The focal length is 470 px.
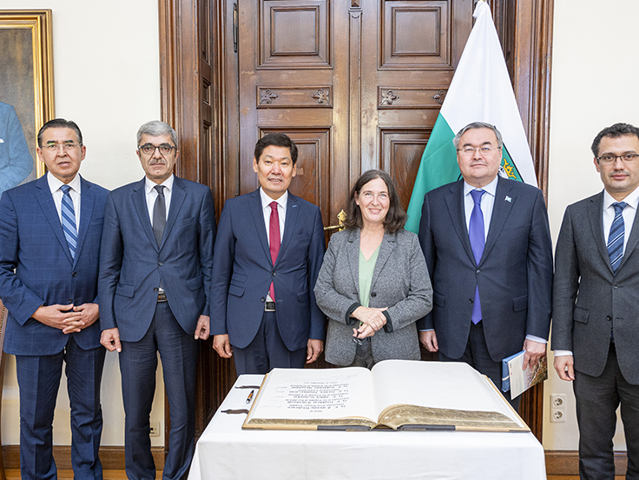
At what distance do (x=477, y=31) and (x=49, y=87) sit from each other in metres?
2.35

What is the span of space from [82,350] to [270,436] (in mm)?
1591

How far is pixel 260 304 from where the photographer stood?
7.20 feet

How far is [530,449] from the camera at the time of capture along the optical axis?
3.50 ft

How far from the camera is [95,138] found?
2.68 metres

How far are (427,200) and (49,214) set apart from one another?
1798 mm

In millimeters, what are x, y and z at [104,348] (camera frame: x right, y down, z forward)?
(-1087, 547, 2409)

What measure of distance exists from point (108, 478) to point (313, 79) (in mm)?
2567

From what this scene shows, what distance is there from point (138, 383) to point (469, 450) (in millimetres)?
1741

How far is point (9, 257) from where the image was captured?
2245 mm

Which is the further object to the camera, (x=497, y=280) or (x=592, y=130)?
(x=592, y=130)

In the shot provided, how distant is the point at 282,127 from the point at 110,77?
0.99m

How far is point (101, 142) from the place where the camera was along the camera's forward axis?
2678mm

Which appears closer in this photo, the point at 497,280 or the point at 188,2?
the point at 497,280

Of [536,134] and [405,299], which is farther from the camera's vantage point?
[536,134]

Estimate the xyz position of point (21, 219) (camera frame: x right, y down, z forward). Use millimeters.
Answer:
(-1404, -96, 2254)

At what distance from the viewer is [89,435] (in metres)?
2.37

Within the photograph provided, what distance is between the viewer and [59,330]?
225 cm

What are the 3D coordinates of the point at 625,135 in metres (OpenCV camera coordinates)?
(1.19, -0.41, 1.81)

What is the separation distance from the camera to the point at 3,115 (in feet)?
8.75

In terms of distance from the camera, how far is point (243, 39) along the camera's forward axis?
2.87 m
